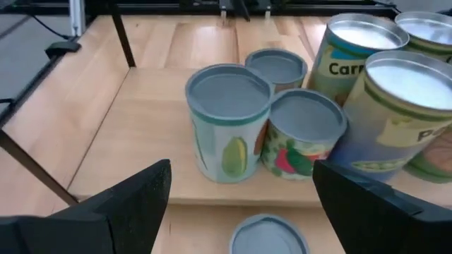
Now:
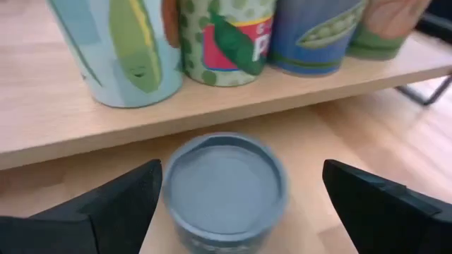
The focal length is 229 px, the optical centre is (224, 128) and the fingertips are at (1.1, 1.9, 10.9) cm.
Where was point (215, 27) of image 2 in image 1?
[288, 151]
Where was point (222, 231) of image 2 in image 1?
out of view
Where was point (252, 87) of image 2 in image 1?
[305, 184]
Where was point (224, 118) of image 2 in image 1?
[279, 203]
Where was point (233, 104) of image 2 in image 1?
[287, 198]
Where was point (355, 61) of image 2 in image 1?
[408, 176]
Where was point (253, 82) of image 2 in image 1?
[307, 179]
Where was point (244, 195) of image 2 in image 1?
out of view
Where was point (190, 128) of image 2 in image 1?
[255, 204]
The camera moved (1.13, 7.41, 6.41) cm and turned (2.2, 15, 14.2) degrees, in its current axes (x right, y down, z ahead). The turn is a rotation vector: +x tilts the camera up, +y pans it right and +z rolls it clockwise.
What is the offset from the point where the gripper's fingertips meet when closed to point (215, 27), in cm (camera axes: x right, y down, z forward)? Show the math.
Same point in image 1: (288, 151)
Lens distortion: small
Corrected for the turn = (288, 151) rotated by (-2.2, -15, -14.2) degrees = (232, 150)
Shift in y = 150 - 27 = 123 px
Pixels from centre = 150 - 128 = 22 px
Depth = (focal length * move down - pixels from centre * move ahead) / shift = (229 * 7.41 - 22 * 6.41) / 123 = (1696.89 - 141.02) / 123 = 1555.87 / 123 = 12.6 cm
Right of the camera = (x - centre x) * depth / focal length = (215 - 224) * 12.6 / 229 = -0.5 cm
Down from the camera = (y - centre y) * depth / focal length = (27 - 128) * 12.6 / 229 = -5.6 cm
Offset = (right, down, depth) - fingertips = (-0.5, -5.6, 12.6) - (1.1, 1.9, 10.9) = (-1.6, -7.5, 1.7) cm
Between the fingers? no
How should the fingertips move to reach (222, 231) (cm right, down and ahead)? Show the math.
Same point in image 1: out of view, so can't triangulate
Depth by eye ≈ 10.9 cm
Right of the camera = (x - centre x) * depth / focal length = (222 - 224) * 10.9 / 229 = -0.1 cm
Down from the camera = (y - centre y) * depth / focal length = (231 - 128) * 10.9 / 229 = 4.9 cm
Offset = (right, down, depth) - fingertips = (-0.1, 4.9, 10.9) - (1.1, 1.9, 10.9) = (-1.2, 3.0, 0.0) cm
Between the fingers? no
